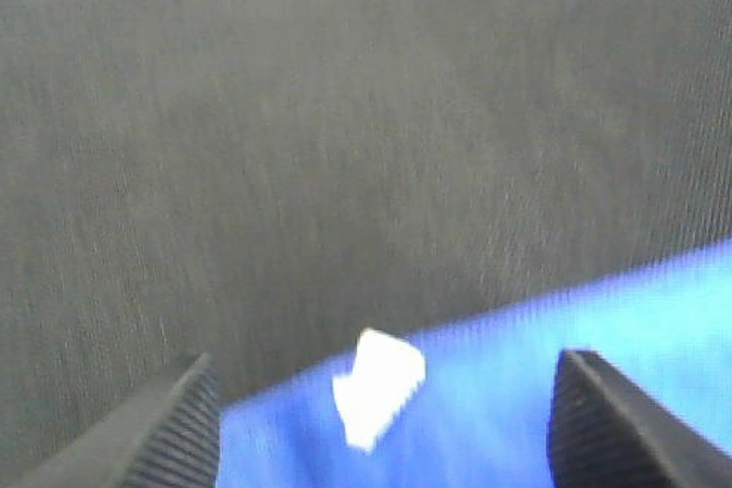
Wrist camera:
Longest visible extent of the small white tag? ~3.0 cm
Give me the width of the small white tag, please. ~1.8 cm
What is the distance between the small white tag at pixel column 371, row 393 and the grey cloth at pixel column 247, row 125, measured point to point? ~12.2 cm
